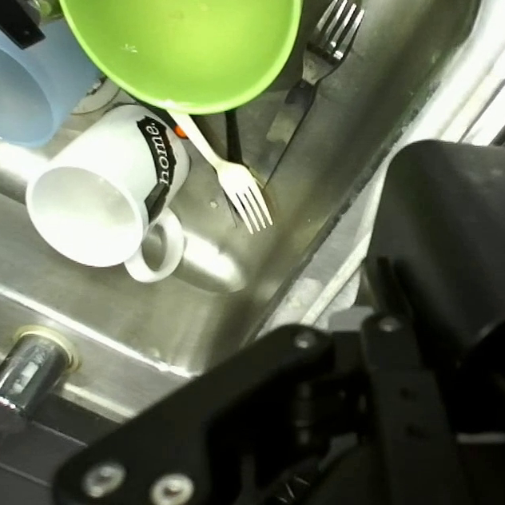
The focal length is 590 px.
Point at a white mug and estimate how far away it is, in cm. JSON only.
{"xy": [107, 185], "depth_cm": 41.0}
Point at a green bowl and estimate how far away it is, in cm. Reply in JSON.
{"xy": [181, 13], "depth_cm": 38.4}
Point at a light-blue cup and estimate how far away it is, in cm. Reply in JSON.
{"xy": [18, 88], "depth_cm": 43.4}
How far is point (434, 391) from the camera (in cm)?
9.7
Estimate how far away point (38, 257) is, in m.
0.470
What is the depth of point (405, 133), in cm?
29.8
